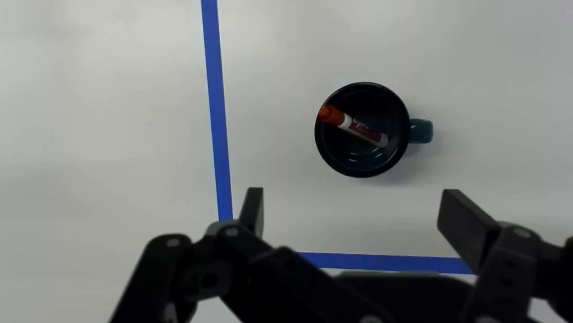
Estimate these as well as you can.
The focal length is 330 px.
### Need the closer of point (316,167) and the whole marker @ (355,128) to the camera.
The whole marker @ (355,128)

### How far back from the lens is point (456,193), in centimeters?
14.6 cm

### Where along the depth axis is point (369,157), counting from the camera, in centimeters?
40.4 cm

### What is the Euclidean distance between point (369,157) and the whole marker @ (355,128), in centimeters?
5.6 cm

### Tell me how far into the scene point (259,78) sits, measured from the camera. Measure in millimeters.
456 mm

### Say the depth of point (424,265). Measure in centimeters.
46.1 cm

